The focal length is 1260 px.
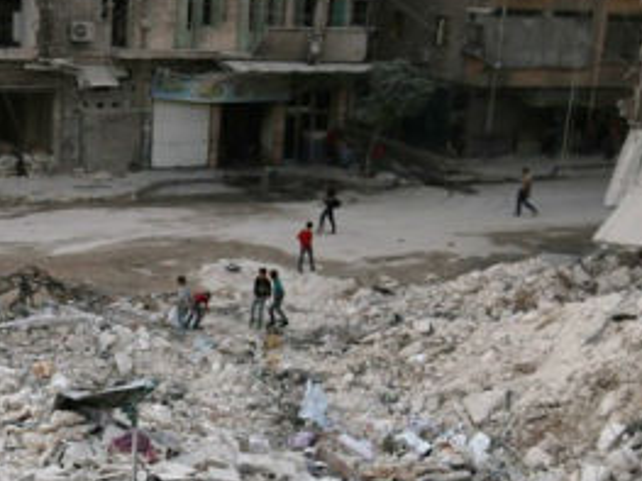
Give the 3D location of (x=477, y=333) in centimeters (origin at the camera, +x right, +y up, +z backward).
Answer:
(209, -124, -1688)

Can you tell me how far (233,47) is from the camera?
32.7 metres

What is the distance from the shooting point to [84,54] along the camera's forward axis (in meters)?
30.7

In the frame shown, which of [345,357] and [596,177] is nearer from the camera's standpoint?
[345,357]

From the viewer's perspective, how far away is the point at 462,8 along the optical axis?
3568 cm

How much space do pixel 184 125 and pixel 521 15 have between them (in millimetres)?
10135

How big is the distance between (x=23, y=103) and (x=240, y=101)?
558cm

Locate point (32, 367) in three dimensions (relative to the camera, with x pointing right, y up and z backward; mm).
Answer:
(-3342, -1471, -14472)

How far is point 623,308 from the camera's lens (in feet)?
50.1

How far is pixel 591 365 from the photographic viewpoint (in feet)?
46.3

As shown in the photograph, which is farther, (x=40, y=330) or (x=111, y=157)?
(x=111, y=157)

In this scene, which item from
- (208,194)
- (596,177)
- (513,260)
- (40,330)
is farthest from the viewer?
(596,177)

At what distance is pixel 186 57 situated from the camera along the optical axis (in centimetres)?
3216

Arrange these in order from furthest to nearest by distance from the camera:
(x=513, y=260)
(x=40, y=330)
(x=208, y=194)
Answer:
1. (x=208, y=194)
2. (x=513, y=260)
3. (x=40, y=330)

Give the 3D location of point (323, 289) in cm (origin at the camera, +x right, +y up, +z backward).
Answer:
(4, -84, -2167)

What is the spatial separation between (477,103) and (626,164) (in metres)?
12.4

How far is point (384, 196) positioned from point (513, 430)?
18.0m

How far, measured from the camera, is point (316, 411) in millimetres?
14351

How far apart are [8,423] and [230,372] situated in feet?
15.9

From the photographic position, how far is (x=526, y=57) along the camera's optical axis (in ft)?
117

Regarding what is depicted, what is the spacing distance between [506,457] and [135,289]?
955cm

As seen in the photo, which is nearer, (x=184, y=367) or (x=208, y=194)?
(x=184, y=367)

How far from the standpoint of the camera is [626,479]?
40.7 feet
